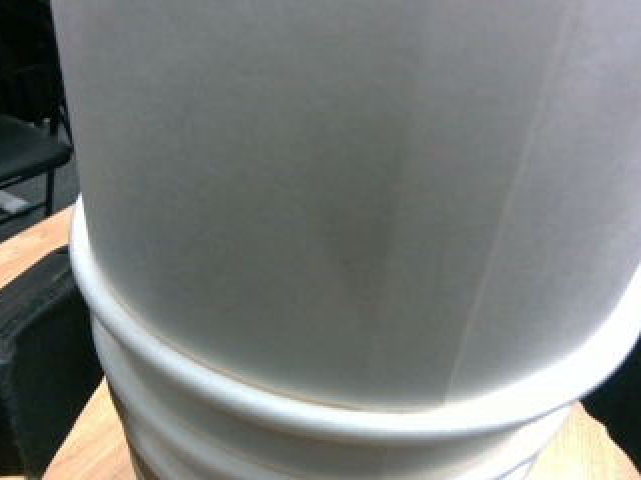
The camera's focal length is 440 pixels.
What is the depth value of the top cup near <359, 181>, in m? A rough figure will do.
approximately 0.04 meters
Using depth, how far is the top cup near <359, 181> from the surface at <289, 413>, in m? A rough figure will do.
approximately 0.03 meters
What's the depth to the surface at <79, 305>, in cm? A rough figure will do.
approximately 7 centimeters
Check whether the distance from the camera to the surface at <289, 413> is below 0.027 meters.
no
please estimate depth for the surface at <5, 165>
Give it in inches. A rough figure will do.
approximately 37 inches
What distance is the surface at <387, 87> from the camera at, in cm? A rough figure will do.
approximately 3 centimeters
